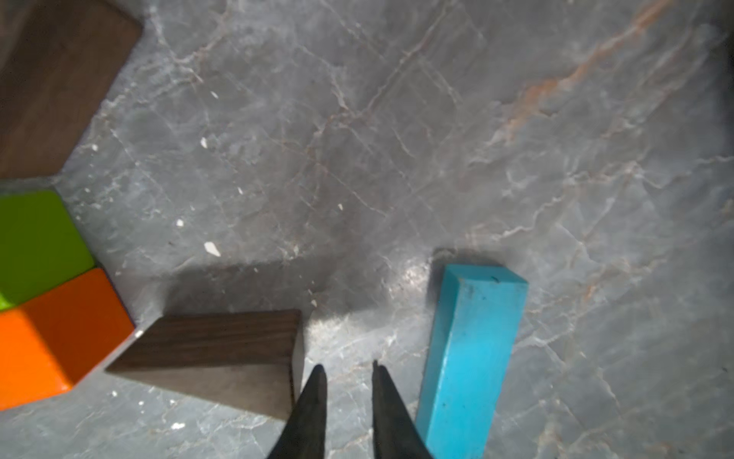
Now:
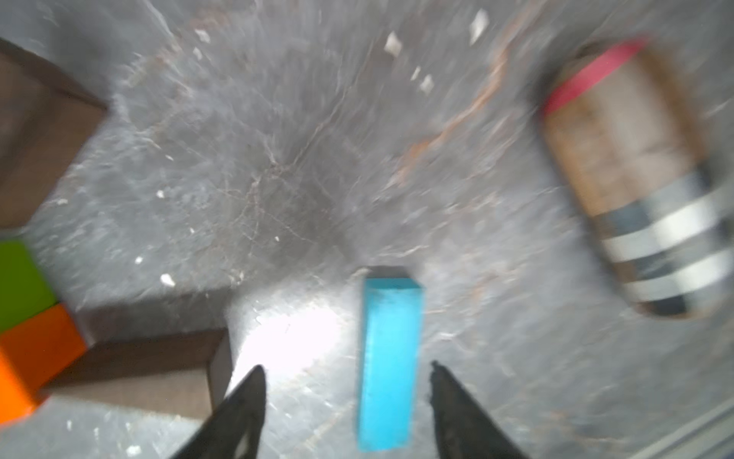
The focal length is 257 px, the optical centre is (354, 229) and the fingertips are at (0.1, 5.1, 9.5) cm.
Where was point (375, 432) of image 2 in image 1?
[445, 446]
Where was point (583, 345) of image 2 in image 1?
[723, 369]
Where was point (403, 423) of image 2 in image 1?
[479, 441]
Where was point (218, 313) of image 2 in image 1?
[267, 292]
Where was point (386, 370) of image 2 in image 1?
[466, 378]
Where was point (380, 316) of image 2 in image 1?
[466, 313]
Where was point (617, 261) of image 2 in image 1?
out of view
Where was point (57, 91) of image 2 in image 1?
out of view
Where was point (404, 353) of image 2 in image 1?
[492, 362]
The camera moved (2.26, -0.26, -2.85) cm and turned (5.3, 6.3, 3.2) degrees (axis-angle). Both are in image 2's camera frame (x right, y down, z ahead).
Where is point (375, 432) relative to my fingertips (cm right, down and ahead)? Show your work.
Same point in image 1: (445, 446)
Lens distortion: small
Without the rotation = (445, 446) rotated by (-5.3, -6.3, -3.2) degrees = (434, 476)
Shift in x = 434 - 375 = 59 px
Pixels from centre = 434 - 354 = 80 px
Depth = (focal length · move right - pixels from centre · move ahead) / shift = (257 · 2.26 - 80 · (-2.85)) / 59 = (580.82 - (-228)) / 59 = 808.82 / 59 = 13.7 cm
Right of the camera ≈ 1.2 cm
Down from the camera ≈ 10.1 cm
Offset = (right, down, depth) - fingertips = (1.2, 10.1, 13.7) - (0.1, 5.1, 9.5) = (1.1, 5.0, 4.2) cm
Would the fingertips close on that exact spot? no
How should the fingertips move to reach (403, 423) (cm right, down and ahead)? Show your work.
Same point in image 1: (479, 441)
Lens distortion: small
Without the rotation = (479, 441) rotated by (-5.3, -6.3, -3.2) degrees = (467, 465)
Shift in x = 467 - 403 = 64 px
Pixels from centre = 467 - 354 = 113 px
Depth = (focal length · move right - pixels from centre · move ahead) / shift = (257 · 2.26 - 113 · (-2.85)) / 64 = (580.82 - (-322.05)) / 64 = 902.87 / 64 = 14.1 cm
Right of the camera ≈ 2.7 cm
Down from the camera ≈ 9.9 cm
Offset = (right, down, depth) - fingertips = (2.7, 9.9, 14.1) - (0.1, 5.1, 9.5) = (2.6, 4.8, 4.6) cm
Would the fingertips close on that exact spot? no
